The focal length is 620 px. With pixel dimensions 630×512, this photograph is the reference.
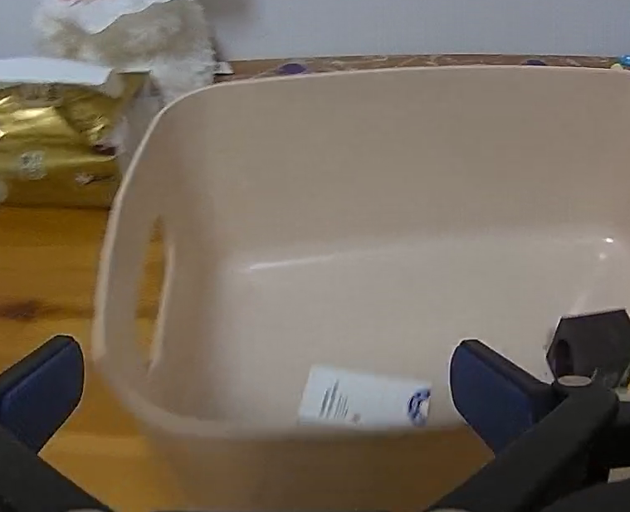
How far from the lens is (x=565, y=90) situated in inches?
12.17

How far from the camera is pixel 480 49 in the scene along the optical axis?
1.954ft

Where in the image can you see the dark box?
(598, 346)

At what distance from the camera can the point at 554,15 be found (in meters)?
0.573

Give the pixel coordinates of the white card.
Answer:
[367,396]

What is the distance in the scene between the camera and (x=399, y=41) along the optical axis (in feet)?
1.918

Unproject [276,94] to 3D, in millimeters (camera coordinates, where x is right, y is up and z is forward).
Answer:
(-18, 80, 300)

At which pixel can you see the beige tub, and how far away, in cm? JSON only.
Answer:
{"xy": [476, 88], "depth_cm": 30.8}

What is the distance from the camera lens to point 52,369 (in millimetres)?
116

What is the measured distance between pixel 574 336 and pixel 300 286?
155mm

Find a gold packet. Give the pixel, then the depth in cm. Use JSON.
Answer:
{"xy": [41, 153], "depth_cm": 39.1}

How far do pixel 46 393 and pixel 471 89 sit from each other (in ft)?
0.860

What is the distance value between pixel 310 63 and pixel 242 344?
35.5 centimetres

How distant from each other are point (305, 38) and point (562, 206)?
32.2cm

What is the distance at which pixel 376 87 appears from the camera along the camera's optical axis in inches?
11.94

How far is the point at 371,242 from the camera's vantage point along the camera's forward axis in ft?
1.203

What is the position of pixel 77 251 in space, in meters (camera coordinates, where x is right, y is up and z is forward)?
(-0.151, 0.001, 0.377)

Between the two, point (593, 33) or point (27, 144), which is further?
point (593, 33)

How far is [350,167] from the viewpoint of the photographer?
332mm

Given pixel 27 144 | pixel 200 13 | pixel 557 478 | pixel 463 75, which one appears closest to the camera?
pixel 557 478

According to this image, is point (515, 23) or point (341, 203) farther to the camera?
point (515, 23)
